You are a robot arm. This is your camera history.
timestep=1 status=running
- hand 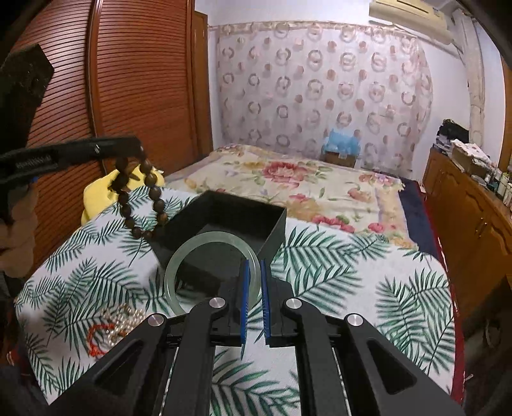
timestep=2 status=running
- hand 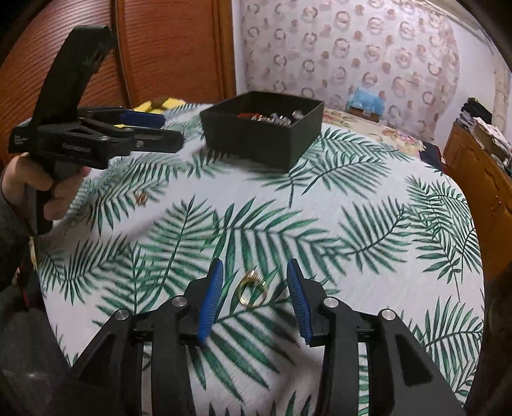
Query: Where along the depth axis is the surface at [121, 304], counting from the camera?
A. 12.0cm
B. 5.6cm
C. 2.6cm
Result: A.
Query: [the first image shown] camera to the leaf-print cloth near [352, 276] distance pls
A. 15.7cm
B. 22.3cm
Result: B.
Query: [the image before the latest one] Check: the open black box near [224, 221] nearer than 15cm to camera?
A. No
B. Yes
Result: A.
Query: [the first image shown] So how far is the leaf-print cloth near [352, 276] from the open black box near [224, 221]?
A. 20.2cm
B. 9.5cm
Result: A.
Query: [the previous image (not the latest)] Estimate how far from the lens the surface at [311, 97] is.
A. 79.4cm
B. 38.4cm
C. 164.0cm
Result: C.
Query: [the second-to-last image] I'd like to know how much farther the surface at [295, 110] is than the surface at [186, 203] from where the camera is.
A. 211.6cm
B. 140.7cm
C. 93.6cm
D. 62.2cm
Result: B.
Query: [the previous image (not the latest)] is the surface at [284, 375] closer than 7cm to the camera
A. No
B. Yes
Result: A.
